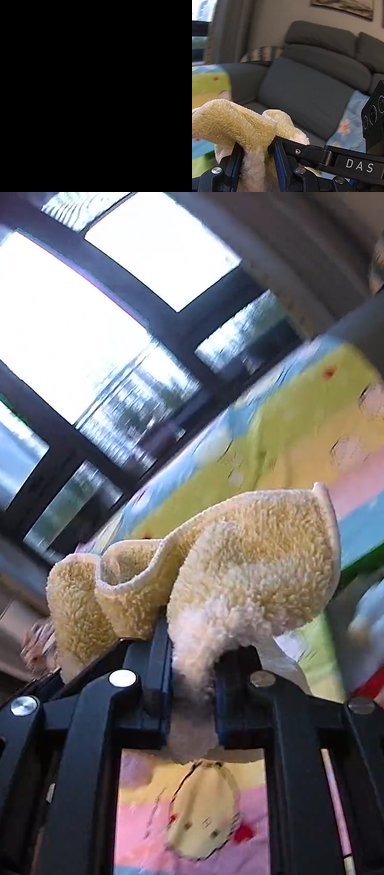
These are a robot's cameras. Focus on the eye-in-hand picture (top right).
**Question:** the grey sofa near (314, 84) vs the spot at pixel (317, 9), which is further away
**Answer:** The spot at pixel (317, 9)

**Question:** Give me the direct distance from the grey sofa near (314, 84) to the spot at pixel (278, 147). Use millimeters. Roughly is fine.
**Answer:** ~706 millimetres

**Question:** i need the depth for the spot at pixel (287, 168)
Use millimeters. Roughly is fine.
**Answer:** ~75 millimetres

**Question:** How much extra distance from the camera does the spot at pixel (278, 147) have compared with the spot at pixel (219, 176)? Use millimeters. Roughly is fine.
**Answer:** ~38 millimetres

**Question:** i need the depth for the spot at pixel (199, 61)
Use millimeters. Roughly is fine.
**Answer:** ~1090 millimetres

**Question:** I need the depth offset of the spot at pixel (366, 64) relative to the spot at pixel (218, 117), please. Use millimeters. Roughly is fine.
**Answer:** ~724 millimetres

